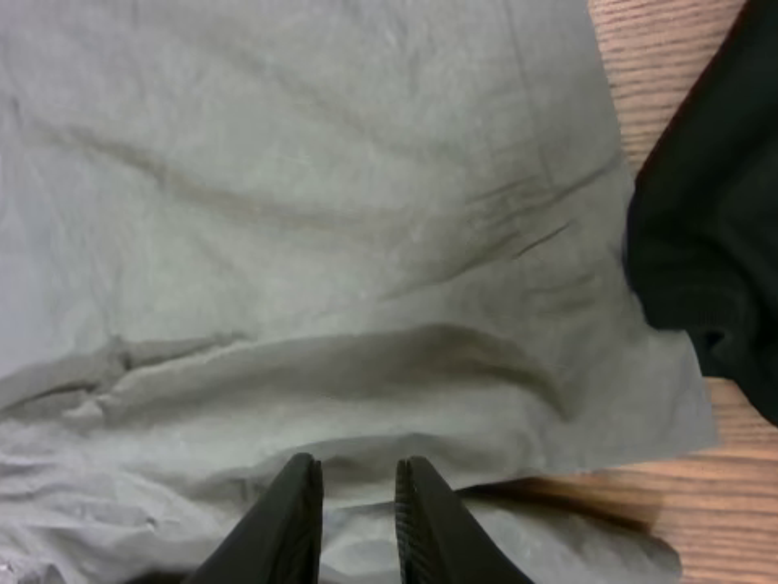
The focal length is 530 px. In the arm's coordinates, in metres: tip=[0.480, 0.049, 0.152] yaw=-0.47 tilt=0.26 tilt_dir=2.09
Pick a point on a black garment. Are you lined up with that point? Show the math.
Black garment: at (752, 260)
Going straight down, the gripper lands at: (433, 272)
Offset right in the image ~ 0.118 m
Offset up in the image ~ 0.016 m
Image right, in the arm's axes = (cos(yaw), sin(yaw)) = (cos(-0.47), sin(-0.47)) = (0.892, -0.453)
Image up, in the arm's axes = (-sin(yaw), cos(yaw)) = (0.453, 0.892)
Move = offset right * image right + offset up * image up = 0.118 * (0.892, -0.453) + 0.016 * (0.453, 0.892) = (0.113, -0.039) m
Target = tip + move = (0.480, 0.049) + (0.113, -0.039) = (0.593, 0.010) m
Distance to move = sqrt(0.113**2 + (-0.039)**2) = 0.120 m
Lined up (within 0.02 m)? 0.120 >= 0.02, so no
